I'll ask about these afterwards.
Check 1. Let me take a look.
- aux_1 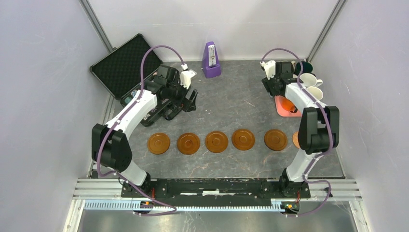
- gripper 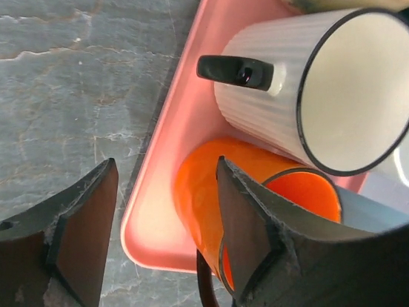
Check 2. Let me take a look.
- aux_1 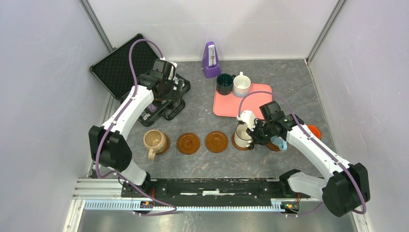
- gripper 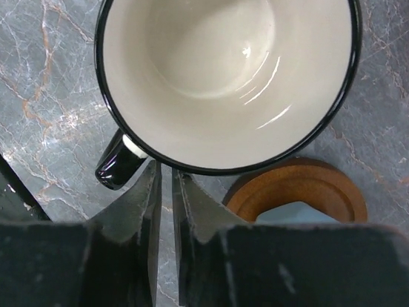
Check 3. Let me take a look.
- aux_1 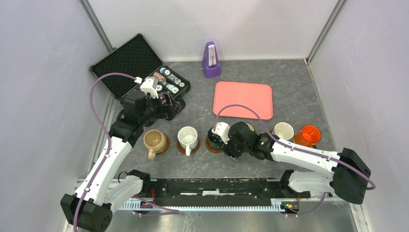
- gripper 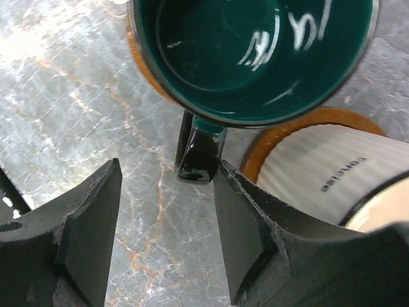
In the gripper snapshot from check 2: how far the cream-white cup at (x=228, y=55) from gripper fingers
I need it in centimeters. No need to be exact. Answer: Roughly 8 centimeters
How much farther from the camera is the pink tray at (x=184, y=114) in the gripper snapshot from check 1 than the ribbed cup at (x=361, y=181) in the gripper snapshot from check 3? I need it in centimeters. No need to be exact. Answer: 12 centimeters
